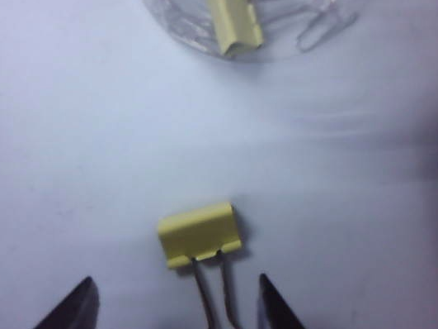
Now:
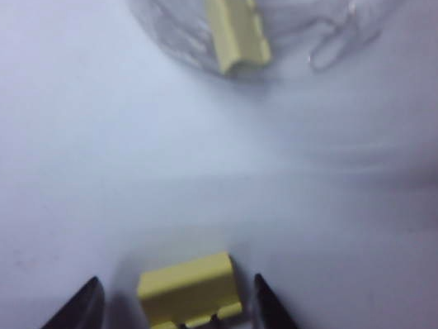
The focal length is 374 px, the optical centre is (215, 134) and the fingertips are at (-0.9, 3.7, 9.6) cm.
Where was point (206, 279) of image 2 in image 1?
[211, 219]
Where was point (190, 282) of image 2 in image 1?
[199, 221]
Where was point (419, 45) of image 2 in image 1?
[392, 27]
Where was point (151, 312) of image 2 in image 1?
[168, 246]
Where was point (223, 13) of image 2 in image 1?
[222, 3]
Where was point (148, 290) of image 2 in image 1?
[166, 228]
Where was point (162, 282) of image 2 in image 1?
[176, 222]
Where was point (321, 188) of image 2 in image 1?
[309, 150]
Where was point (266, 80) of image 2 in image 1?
[259, 60]
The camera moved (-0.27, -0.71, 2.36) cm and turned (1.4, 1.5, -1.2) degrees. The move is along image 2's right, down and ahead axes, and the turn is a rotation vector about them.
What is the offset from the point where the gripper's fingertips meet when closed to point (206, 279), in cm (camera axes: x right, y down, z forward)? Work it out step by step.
Same point in image 1: (211, 219)
Lens distortion: small
Corrected for the turn = (211, 219) rotated by (-1.4, -1.5, 1.2) degrees = (199, 229)
Parallax in y = 229 − 279 = -50 px
Pixels from centre = 229 − 134 = 95 px
Depth = (focal length × move down − pixels from centre × move ahead) ÷ parallax = (374 × (-0.71) − 95 × 2.36) ÷ (-50) = (-265.54 − 224.2) ÷ (-50) = -489.74 ÷ (-50) = 9.8 cm
Right of the camera = (x − centre x) × depth ÷ focal length = (206 − 215) × 9.8 ÷ 374 = -0.2 cm
Down from the camera = (y − centre y) × depth ÷ focal length = (279 − 134) × 9.8 ÷ 374 = 3.8 cm
Offset = (right, down, depth) − fingertips = (-0.2, 3.8, 9.8) − (-0.9, 3.7, 9.6) = (0.7, 0.1, 0.2) cm
Would the fingertips close on that exact spot? yes
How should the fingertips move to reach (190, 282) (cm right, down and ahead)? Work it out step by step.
Same point in image 1: (199, 221)
Lens distortion: small
Corrected for the turn = (199, 221) rotated by (-1.4, -1.5, 1.2) degrees = (187, 230)
Parallax in y = 230 − 282 = -52 px
Pixels from centre = 230 − 134 = 96 px
Depth = (focal length × move down − pixels from centre × move ahead) ÷ parallax = (374 × (-0.71) − 96 × 2.36) ÷ (-52) = (-265.54 − 226.56) ÷ (-52) = -492.1 ÷ (-52) = 9.5 cm
Right of the camera = (x − centre x) × depth ÷ focal length = (190 − 215) × 9.5 ÷ 374 = -0.6 cm
Down from the camera = (y − centre y) × depth ÷ focal length = (282 − 134) × 9.5 ÷ 374 = 3.8 cm
Offset = (right, down, depth) − fingertips = (-0.6, 3.8, 9.5) − (-0.9, 3.7, 9.6) = (0.3, 0.1, -0.1) cm
Would the fingertips close on that exact spot? yes
